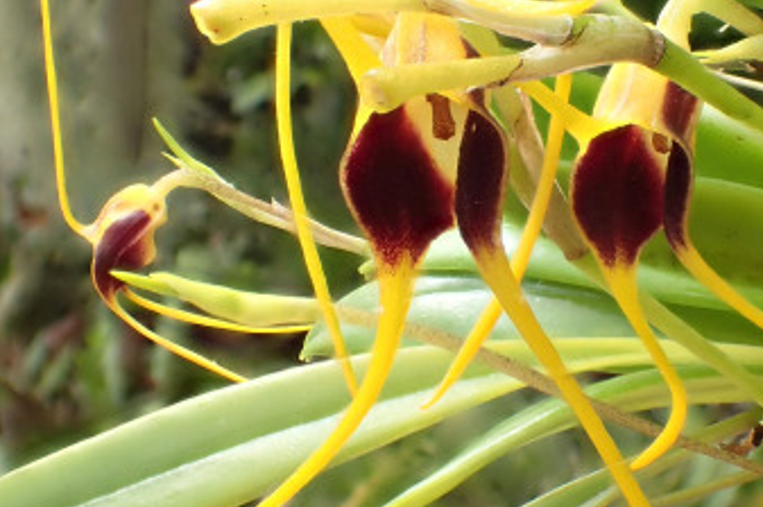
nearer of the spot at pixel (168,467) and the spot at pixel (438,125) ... The spot at pixel (438,125).
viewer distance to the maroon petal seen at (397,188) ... 13 cm.
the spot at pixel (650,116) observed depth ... 14 cm.
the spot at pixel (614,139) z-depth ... 14 cm.
